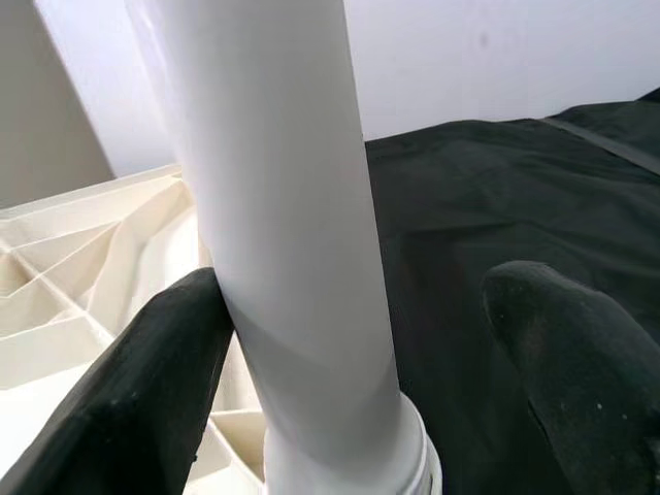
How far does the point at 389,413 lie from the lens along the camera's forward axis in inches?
3.94

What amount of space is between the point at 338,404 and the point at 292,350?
0.057 feet

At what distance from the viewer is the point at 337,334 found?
0.08m

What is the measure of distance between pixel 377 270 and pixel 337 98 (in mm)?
38

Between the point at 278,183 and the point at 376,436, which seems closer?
the point at 278,183

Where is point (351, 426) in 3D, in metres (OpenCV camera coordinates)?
(0.005, 0.042, 0.093)

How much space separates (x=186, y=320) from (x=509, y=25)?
0.53 meters

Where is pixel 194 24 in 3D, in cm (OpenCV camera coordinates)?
(-2.0, -3.3, 6.2)

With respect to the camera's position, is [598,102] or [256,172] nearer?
[256,172]

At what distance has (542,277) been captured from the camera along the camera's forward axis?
0.08 m

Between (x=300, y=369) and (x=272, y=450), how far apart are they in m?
0.03

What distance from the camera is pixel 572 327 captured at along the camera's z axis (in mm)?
68

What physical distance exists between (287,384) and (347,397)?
0.044 ft

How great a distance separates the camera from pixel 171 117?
7.2cm

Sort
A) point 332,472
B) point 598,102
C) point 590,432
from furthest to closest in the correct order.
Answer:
point 598,102 > point 332,472 > point 590,432

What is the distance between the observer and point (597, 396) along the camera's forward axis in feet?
0.20

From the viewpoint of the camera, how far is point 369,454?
9.8cm

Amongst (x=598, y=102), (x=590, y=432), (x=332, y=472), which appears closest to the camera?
(x=590, y=432)

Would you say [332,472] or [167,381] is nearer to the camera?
[167,381]

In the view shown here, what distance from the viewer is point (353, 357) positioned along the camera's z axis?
0.09 m

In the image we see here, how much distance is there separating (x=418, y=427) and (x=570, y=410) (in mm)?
59

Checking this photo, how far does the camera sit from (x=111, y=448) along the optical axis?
5.6 centimetres

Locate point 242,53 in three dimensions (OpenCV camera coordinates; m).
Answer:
(-0.013, -0.029, 0.063)
